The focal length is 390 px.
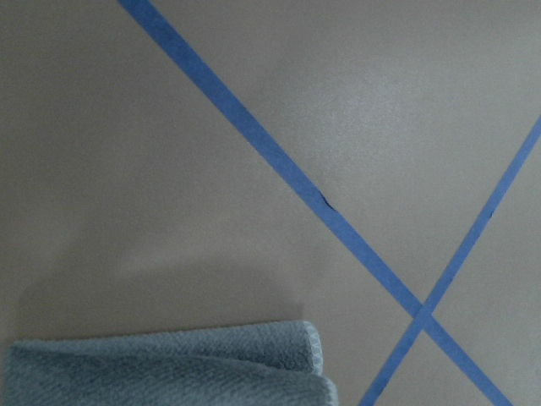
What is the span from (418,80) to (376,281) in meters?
0.117

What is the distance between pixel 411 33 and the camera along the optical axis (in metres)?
0.220

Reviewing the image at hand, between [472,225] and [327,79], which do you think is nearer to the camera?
[327,79]

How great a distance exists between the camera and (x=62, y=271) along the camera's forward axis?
15.4cm

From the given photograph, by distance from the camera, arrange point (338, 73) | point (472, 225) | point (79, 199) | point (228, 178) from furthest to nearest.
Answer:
point (472, 225) > point (338, 73) > point (228, 178) > point (79, 199)

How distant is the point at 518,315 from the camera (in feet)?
0.895

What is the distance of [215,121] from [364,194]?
0.295 feet

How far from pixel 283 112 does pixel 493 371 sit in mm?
226

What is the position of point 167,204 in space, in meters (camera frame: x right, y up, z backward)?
(-0.044, 0.000, -0.170)

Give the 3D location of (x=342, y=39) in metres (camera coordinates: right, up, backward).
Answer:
(0.037, 0.085, -0.202)

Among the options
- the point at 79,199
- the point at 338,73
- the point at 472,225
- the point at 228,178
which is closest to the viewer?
the point at 79,199

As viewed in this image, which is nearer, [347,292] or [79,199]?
[79,199]

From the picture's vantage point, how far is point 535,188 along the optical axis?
0.273 metres

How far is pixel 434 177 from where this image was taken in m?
0.233

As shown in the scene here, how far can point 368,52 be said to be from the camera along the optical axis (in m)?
0.209

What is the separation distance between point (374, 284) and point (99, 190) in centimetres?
14.9

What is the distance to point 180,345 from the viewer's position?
173 mm

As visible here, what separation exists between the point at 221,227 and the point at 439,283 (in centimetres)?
14.5

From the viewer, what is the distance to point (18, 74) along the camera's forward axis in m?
0.145

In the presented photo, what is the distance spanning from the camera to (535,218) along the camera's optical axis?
27.5 cm

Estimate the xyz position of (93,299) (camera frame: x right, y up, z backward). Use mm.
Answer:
(-72, -38, -159)

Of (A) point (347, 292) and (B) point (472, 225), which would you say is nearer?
(A) point (347, 292)

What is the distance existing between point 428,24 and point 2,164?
8.82 inches
